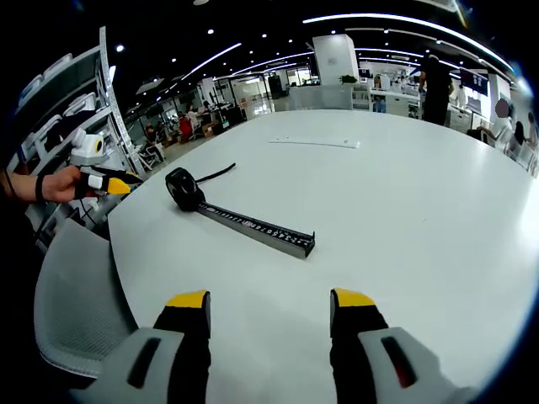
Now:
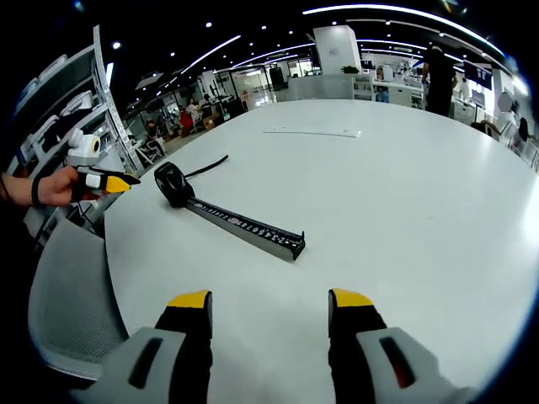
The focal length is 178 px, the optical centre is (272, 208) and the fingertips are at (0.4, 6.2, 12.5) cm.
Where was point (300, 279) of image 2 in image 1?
[306, 279]
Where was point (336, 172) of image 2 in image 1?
[339, 180]
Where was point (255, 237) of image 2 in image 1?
[269, 238]
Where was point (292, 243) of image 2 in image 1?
[304, 243]
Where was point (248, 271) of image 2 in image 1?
[257, 271]
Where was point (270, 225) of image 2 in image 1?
[283, 227]
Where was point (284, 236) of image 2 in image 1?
[296, 236]
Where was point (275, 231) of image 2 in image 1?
[288, 232]
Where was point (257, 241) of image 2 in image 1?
[270, 242]
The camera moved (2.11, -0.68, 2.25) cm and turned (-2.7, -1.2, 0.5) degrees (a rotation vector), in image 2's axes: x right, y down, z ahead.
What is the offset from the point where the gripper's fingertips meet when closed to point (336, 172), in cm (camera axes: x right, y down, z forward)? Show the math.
Match in image 1: (339, 180)
Lens distortion: small
Corrected for the turn = (339, 180) rotated by (2.7, 1.2, -0.5) degrees = (344, 170)
Disparity in x = 344 - 336 = 8 px, too small to triangulate
Estimated depth ≈ 29.3 cm
Right of the camera ≈ 11.2 cm
Down from the camera ≈ -6.3 cm
Offset = (right, down, depth) - fingertips = (11.2, -6.3, 29.3) - (0.4, 6.2, 12.5) = (10.8, -12.5, 16.8) cm
Between the fingers? no
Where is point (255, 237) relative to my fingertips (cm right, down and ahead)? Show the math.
Match in image 1: (269, 238)
Lens distortion: small
Corrected for the turn = (269, 238) rotated by (2.7, 1.2, -0.5) degrees = (273, 229)
Disparity in x = 273 - 255 = 18 px
Pixels from centre = 273 - 272 = 1 px
Depth = (focal length * move right - pixels from centre * move ahead) / disparity = (178 * 2.11 - 1 * 2.25) / 18 = (375.58 - 2.25) / 18 = 373.33 / 18 = 20.7 cm
Right of the camera = (x - centre x) * depth / focal length = (255 - 272) * 20.7 / 178 = -2.0 cm
Down from the camera = (y - centre y) * depth / focal length = (237 - 208) * 20.7 / 178 = 3.4 cm
Offset = (right, down, depth) - fingertips = (-2.0, 3.4, 20.7) - (0.4, 6.2, 12.5) = (-2.4, -2.8, 8.2) cm
Between the fingers? no
